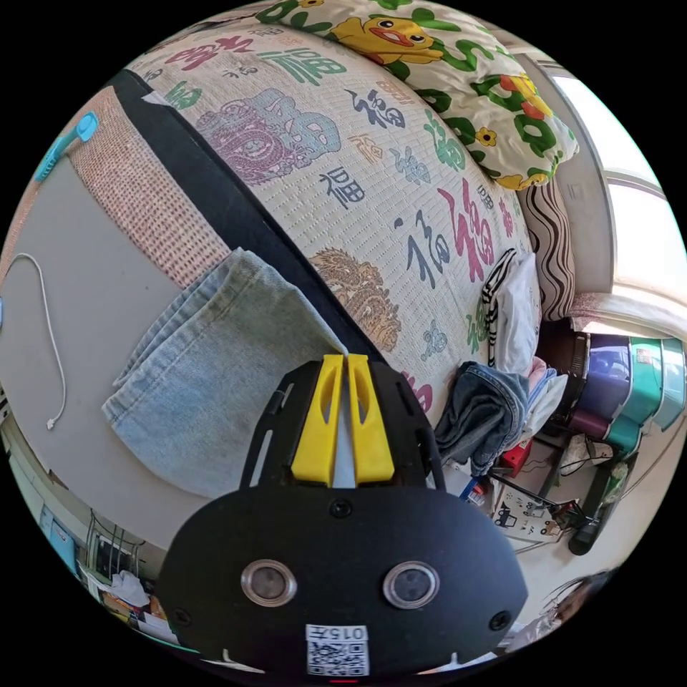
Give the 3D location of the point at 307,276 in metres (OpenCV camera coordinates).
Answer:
(-0.046, -0.085, 0.221)

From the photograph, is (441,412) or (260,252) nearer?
(260,252)

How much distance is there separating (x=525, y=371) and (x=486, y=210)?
0.54 meters

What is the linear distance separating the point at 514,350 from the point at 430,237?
39.3 centimetres

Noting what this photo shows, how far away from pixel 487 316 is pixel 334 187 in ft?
1.40

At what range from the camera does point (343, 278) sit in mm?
245

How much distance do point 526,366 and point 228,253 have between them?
0.83m

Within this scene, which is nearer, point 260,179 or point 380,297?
point 260,179

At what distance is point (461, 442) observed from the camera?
39.5cm

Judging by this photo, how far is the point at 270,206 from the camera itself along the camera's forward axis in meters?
0.18

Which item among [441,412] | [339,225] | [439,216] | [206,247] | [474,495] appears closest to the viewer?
[206,247]

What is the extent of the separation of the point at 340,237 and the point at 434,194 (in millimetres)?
242

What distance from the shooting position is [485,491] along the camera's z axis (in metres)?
1.15

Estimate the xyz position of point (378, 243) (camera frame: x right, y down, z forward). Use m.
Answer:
(0.044, -0.150, 0.259)

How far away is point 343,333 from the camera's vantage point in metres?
0.25

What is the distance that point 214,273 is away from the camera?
167 mm

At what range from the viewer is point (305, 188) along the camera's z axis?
0.20m

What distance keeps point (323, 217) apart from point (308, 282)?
0.09m

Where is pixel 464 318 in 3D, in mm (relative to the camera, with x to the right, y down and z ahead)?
(245, -67, 377)

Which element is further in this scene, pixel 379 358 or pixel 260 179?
pixel 379 358

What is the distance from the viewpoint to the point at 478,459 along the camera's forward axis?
0.41 m

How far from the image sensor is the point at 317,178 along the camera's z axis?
200 millimetres

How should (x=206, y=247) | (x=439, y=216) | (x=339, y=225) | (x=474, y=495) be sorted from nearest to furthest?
(x=206, y=247) → (x=339, y=225) → (x=439, y=216) → (x=474, y=495)
